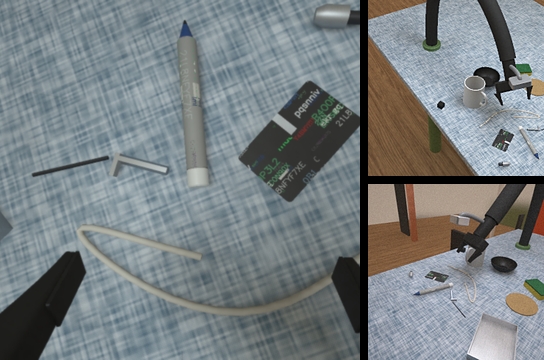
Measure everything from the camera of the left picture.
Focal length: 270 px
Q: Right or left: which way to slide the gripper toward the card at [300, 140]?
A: right
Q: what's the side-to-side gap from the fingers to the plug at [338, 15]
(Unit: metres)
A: right by 0.097 m
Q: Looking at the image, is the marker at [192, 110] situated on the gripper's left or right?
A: left
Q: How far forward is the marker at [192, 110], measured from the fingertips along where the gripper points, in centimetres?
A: 13.6 cm
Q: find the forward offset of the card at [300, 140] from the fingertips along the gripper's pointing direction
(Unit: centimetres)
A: 12.7 cm
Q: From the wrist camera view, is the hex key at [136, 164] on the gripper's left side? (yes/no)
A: yes
